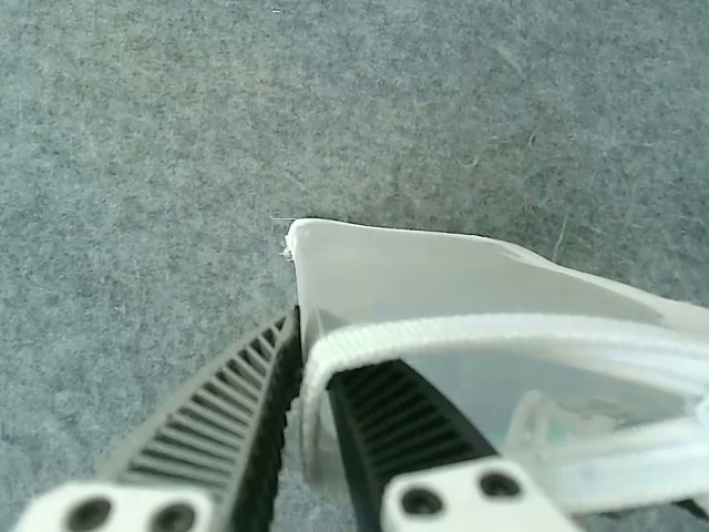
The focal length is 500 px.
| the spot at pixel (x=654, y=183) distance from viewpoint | 34 centimetres |
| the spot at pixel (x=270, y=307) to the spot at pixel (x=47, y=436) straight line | 14 centimetres |
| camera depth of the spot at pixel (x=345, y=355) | 11 centimetres |
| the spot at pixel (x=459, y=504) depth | 7 centimetres |
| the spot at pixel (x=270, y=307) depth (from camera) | 30 centimetres |
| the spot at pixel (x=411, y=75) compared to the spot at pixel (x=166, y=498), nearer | the spot at pixel (x=166, y=498) |
